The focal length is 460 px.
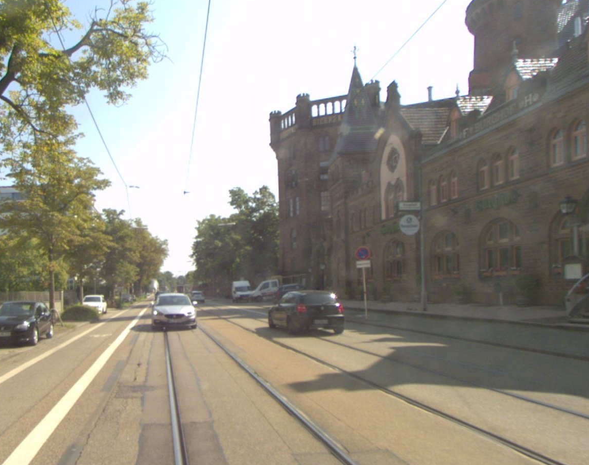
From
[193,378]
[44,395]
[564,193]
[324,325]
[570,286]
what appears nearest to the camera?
[44,395]

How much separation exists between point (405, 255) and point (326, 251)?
15474mm

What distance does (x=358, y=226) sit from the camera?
38475 mm

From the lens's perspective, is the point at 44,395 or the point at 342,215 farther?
the point at 342,215

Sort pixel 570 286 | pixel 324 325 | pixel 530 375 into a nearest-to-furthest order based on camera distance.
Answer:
pixel 530 375 < pixel 324 325 < pixel 570 286

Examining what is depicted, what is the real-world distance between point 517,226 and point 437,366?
15.1 m

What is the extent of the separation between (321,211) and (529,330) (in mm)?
41152

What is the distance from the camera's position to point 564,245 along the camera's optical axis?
70.7 ft

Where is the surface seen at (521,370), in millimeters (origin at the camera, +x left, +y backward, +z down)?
(-4048, -10022, 2690)

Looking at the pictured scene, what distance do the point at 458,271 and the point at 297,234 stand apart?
3200cm

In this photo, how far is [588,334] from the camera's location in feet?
47.3

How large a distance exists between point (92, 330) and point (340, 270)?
25971mm

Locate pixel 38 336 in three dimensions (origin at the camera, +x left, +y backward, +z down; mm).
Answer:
(8201, -13126, 3243)

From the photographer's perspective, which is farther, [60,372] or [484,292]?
[484,292]

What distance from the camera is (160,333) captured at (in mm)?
16665

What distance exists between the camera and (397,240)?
32057 mm

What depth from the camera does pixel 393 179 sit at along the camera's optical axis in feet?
108

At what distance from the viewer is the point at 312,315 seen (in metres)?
14.0

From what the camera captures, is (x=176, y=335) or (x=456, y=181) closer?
(x=176, y=335)

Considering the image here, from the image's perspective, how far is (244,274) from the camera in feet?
248

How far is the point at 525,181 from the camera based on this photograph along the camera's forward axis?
22.9 m

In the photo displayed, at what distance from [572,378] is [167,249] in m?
71.1

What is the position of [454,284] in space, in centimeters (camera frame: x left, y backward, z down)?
(-768, -2700, 290)
